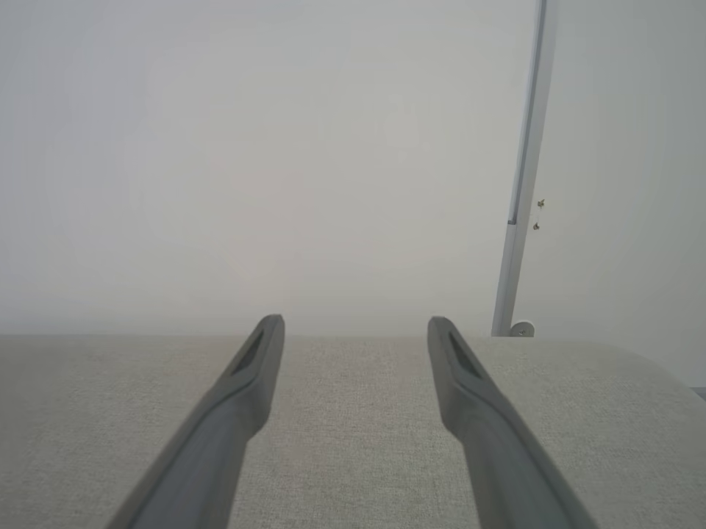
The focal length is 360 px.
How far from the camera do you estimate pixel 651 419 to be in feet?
1.02

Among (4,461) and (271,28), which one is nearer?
(4,461)

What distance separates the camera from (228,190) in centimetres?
52.6

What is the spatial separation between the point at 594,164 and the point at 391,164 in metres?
0.33

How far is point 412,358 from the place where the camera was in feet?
1.31

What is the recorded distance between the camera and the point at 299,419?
30.9 cm

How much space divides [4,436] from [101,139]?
0.38 metres

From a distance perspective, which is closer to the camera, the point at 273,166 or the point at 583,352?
the point at 583,352

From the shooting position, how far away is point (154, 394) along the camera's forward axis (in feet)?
1.13

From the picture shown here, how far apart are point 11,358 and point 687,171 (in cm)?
98.9

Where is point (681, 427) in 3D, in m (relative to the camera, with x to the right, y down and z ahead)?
(0.279, 0.139, 0.302)

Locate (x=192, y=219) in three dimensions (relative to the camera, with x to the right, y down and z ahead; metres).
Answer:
(-0.238, -0.067, 0.539)

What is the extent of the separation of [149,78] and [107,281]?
1.033 feet

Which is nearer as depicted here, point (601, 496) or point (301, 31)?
point (601, 496)

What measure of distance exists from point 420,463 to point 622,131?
574mm

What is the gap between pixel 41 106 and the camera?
48.4 cm

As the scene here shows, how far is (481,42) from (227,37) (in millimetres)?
326

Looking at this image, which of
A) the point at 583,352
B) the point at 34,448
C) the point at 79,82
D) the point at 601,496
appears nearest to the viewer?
the point at 601,496

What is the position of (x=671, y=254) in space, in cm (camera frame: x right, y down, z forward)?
(54.7, -1.7, 61.9)

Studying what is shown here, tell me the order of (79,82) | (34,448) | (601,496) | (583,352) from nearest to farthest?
1. (601,496)
2. (34,448)
3. (583,352)
4. (79,82)

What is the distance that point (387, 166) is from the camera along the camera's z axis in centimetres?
51.6

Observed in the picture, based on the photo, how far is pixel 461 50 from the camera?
0.47m

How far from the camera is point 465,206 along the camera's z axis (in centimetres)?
53.6
